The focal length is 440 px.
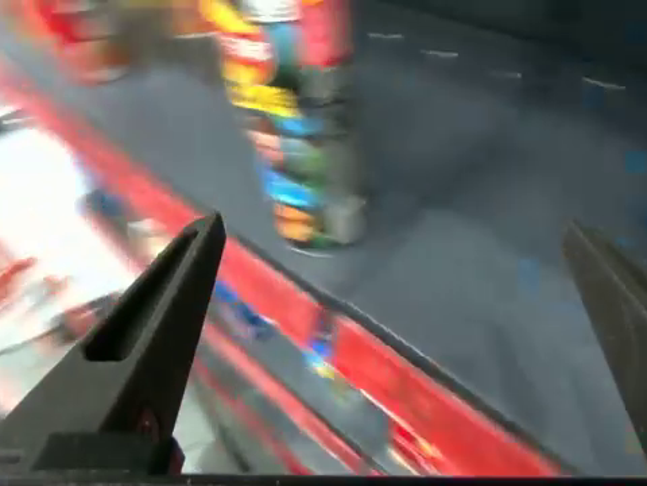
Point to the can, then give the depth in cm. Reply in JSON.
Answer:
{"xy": [299, 122], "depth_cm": 25.1}

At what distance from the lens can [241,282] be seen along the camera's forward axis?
36.6 cm

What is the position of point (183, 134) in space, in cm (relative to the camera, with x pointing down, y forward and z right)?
(-10.8, 45.6, -13.7)

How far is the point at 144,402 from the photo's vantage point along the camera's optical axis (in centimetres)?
8.1

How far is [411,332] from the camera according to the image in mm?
287

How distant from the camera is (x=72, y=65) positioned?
519mm

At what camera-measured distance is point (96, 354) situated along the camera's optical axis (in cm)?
8.3

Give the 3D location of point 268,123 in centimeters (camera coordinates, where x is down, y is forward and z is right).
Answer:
(-6.9, 26.0, -3.1)

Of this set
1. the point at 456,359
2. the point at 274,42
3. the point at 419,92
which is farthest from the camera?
the point at 419,92

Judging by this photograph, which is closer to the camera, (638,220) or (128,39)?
(638,220)

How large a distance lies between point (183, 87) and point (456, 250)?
0.366 m

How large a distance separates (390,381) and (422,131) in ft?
0.803

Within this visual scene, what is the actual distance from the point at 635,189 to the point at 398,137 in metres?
0.210

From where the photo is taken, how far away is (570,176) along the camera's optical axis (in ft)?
1.198

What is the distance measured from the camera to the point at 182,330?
0.321ft

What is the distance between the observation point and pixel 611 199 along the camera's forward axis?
1.123ft

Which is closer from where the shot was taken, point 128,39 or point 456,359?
point 456,359

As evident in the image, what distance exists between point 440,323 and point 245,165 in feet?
0.753
